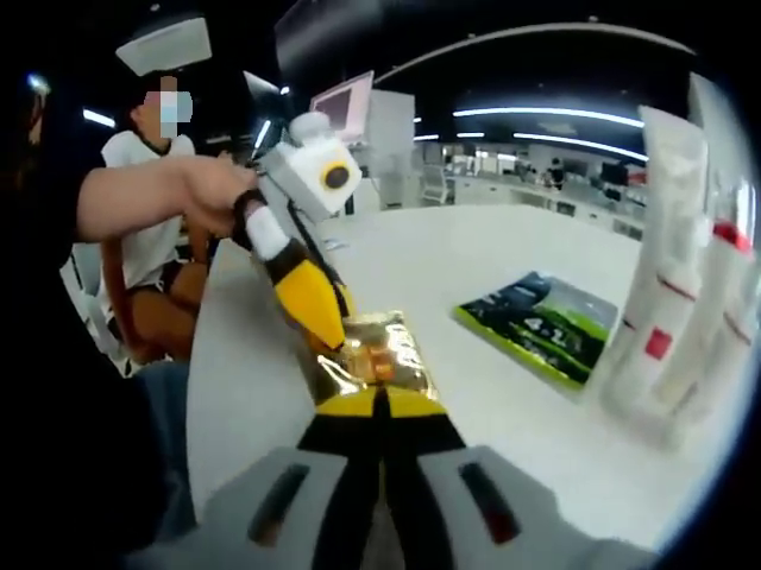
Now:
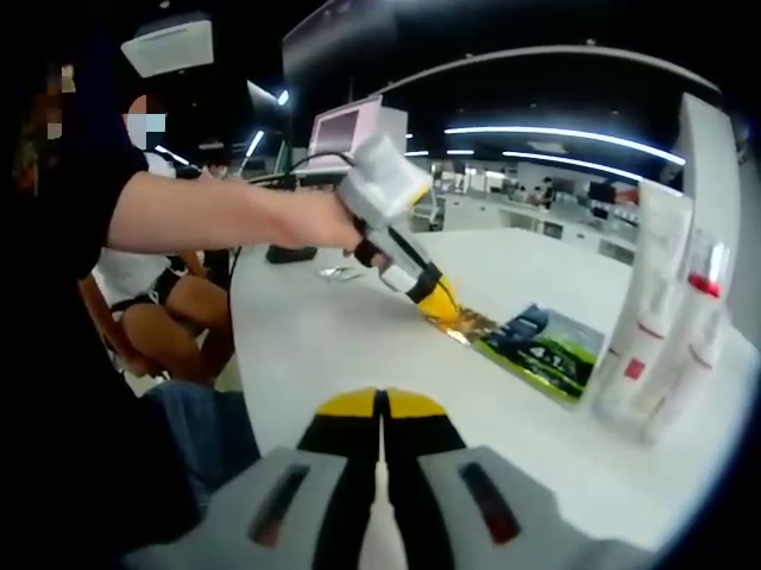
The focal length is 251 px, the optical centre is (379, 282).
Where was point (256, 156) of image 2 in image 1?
[264, 146]
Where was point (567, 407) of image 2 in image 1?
[569, 395]
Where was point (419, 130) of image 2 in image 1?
[427, 113]
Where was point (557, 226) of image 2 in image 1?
[569, 206]
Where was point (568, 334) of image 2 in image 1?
[574, 305]
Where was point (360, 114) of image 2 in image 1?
[353, 93]
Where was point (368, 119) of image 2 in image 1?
[360, 98]
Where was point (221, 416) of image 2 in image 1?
hidden
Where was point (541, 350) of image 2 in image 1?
[538, 322]
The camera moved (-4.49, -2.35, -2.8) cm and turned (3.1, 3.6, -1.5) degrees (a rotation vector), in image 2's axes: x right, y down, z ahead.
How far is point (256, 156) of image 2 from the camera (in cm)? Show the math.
In image 1: (264, 146)
Lens distortion: too large to triangulate
Depth ≈ 410.2 cm
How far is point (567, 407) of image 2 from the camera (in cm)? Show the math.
In image 1: (569, 395)
Lens distortion: too large to triangulate
Depth ≈ 14.0 cm
